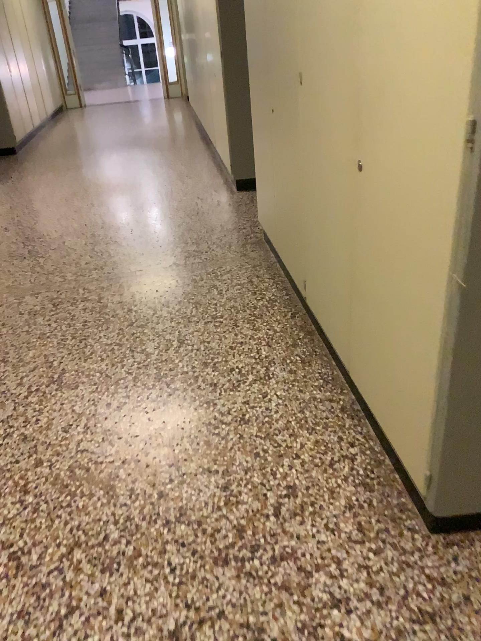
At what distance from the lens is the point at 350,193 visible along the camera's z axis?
1.75 m

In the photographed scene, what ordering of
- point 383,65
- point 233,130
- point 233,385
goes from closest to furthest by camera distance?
1. point 383,65
2. point 233,385
3. point 233,130

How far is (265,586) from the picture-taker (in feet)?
4.86

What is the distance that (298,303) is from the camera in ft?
9.48

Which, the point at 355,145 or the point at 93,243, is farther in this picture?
the point at 93,243

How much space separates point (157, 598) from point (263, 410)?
84 cm

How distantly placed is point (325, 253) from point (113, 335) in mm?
1258

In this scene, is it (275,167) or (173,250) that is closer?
(275,167)

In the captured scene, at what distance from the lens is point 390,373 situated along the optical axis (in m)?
1.61

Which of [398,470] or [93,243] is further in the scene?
[93,243]

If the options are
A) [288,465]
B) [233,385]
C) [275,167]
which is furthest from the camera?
[275,167]

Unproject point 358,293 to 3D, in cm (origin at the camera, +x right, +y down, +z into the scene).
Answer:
(40, -7, 182)

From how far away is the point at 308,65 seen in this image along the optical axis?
1974 mm

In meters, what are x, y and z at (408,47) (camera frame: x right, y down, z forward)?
(0.38, -0.60, 1.20)

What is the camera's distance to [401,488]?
1724 millimetres

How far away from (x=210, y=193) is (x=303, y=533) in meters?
3.75

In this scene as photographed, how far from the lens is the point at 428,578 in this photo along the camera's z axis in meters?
1.45

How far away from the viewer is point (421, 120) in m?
1.19

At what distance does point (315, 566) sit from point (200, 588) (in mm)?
331

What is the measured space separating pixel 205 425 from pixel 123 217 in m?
2.87

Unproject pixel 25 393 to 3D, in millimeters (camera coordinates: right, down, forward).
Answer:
(-970, 360, 2414)

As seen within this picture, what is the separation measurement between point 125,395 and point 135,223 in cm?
238

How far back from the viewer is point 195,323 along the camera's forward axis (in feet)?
9.30
